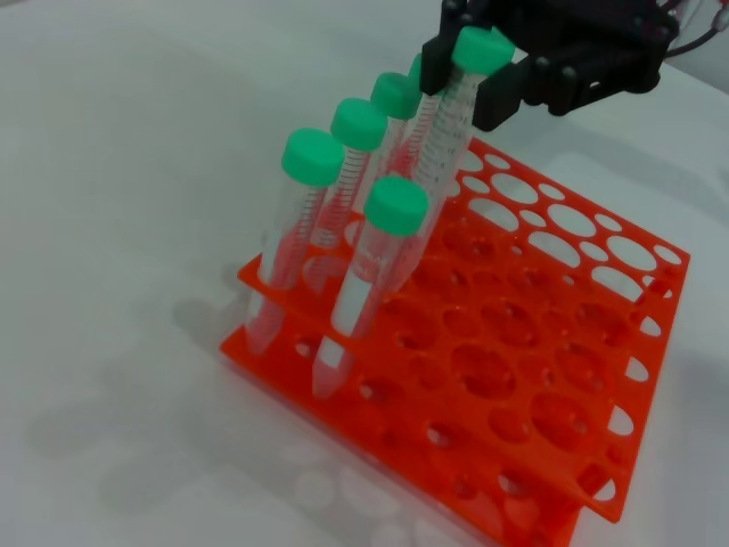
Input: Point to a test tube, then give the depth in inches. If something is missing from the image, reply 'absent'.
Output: x=456, y=114, 10.8 in
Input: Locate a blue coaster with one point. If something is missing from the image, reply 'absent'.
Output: absent
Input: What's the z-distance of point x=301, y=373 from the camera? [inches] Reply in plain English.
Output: Point x=301, y=373 sits about 11.8 in away.
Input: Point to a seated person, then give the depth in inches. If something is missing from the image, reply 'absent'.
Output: absent
